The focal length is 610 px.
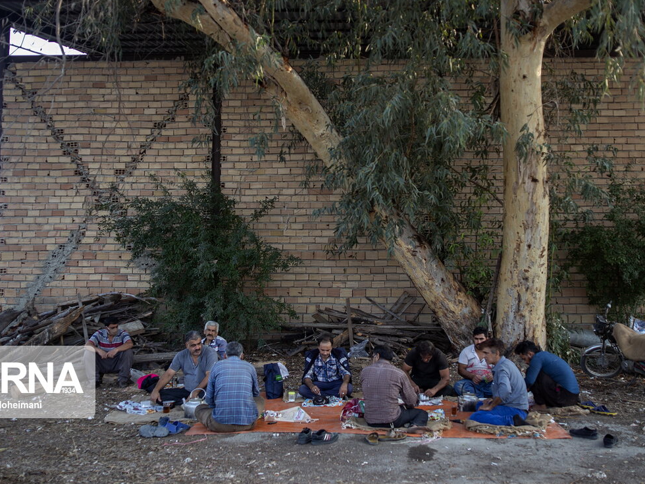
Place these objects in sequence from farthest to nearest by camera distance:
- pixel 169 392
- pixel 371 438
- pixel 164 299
pixel 164 299 → pixel 169 392 → pixel 371 438

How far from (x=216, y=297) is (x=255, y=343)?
4.68 ft

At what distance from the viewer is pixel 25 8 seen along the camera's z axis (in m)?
9.76

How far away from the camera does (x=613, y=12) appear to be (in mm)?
6924

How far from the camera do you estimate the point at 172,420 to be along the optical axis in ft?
21.8

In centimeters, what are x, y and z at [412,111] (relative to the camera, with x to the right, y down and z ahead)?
(112, -161, 750)

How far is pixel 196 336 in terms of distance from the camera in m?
7.10

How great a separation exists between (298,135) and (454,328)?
4045mm

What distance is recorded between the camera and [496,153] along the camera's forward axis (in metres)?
10.2

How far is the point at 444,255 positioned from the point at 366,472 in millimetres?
4866

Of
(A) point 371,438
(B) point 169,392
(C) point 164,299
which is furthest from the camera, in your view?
(C) point 164,299

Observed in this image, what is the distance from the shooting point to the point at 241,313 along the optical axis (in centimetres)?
955

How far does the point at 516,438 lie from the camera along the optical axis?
5.75 metres

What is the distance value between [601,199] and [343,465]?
16.7ft

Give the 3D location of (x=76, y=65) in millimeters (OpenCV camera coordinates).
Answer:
(-4545, -3258, 11415)

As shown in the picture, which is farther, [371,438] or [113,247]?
[113,247]

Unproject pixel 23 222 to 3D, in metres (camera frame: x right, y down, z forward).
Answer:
(-5.41, -0.36, 11.25)

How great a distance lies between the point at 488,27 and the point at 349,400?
584cm

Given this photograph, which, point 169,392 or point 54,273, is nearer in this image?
point 169,392

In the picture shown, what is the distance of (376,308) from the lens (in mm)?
10618

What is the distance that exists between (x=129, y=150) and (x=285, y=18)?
378 cm

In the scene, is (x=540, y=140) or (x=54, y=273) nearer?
(x=540, y=140)

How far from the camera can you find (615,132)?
10.5 m
